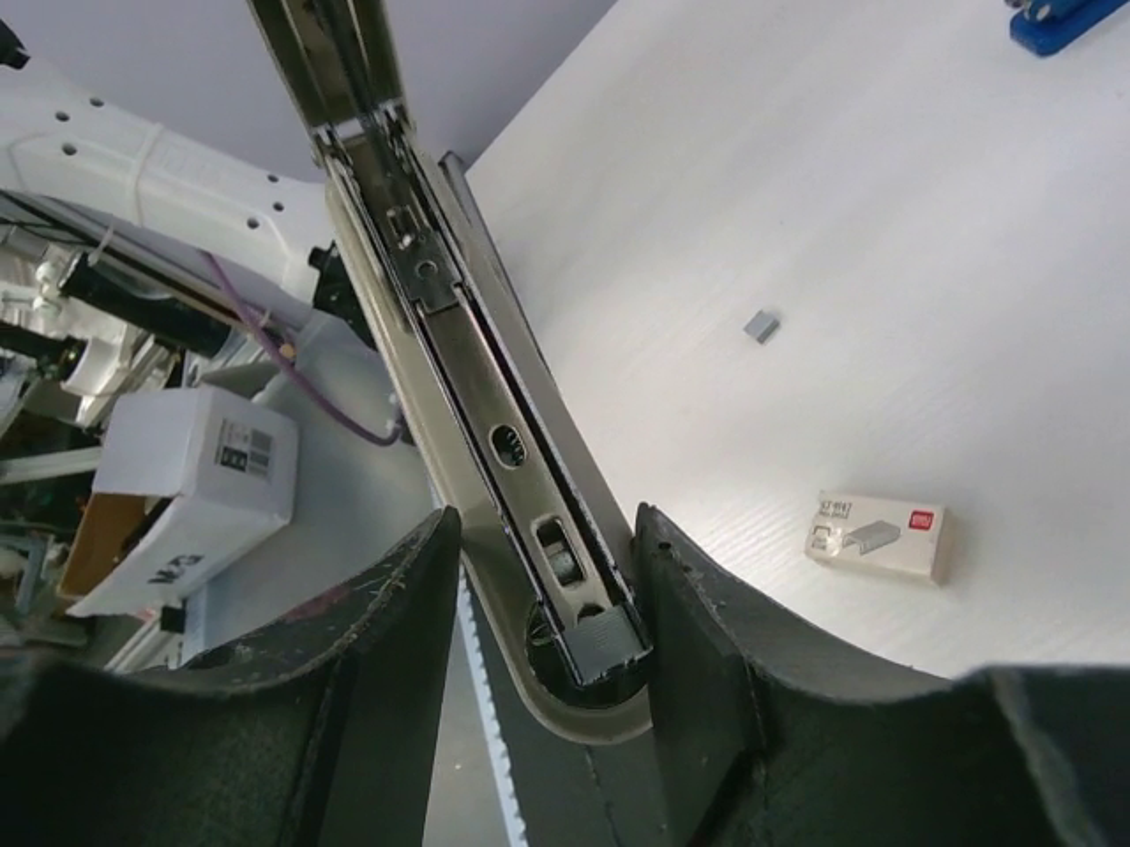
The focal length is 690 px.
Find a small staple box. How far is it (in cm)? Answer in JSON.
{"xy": [857, 533], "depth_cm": 29.1}
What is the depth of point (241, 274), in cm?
76.3
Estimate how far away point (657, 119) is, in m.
0.53
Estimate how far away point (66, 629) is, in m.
2.82
